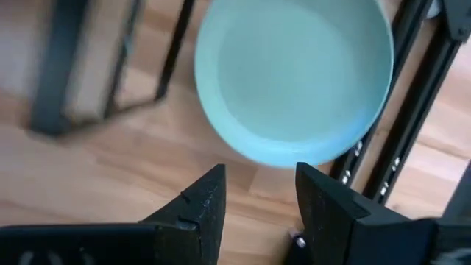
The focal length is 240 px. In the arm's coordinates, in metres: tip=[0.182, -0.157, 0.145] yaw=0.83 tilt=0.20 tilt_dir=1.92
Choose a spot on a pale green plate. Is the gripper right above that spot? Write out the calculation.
Pale green plate: pixel (293, 62)
Spot straight below the gripper: (237, 126)
Error right in the picture: about 0.062 m
Error up in the picture: about 0.067 m
Picture right, in the arm's axes = (cos(yaw), sin(yaw)) = (cos(0.83), sin(0.83)) = (0.675, 0.738)
Picture up, in the arm's axes = (-sin(yaw), cos(yaw)) = (-0.738, 0.675)
Move = error right * picture right + error up * picture up = 0.062 * (0.675, 0.738) + 0.067 * (-0.738, 0.675) = (-0.008, 0.091) m
New position = tip + move = (0.182, -0.157) + (-0.008, 0.091) = (0.174, -0.066) m
Distance to move = sqrt((-0.008)^2 + 0.091^2) = 0.091 m
Lined up (within 0.02 m)? 0.091 >= 0.02, so no
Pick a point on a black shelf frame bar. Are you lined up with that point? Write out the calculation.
Black shelf frame bar: pixel (417, 12)
Spot straight below the gripper: (237, 126)
Error right in the picture: about 0.194 m
Error up in the picture: about 0.120 m
Picture right, in the arm's axes = (cos(yaw), sin(yaw)) = (cos(0.83), sin(0.83)) = (0.675, 0.738)
Picture up, in the arm's axes = (-sin(yaw), cos(yaw)) = (-0.738, 0.675)
Move = error right * picture right + error up * picture up = 0.194 * (0.675, 0.738) + 0.120 * (-0.738, 0.675) = (0.042, 0.224) m
New position = tip + move = (0.182, -0.157) + (0.042, 0.224) = (0.224, 0.067) m
Distance to move = sqrt(0.042^2 + 0.224^2) = 0.228 m
Lined up (within 0.02 m)? 0.228 >= 0.02, so no
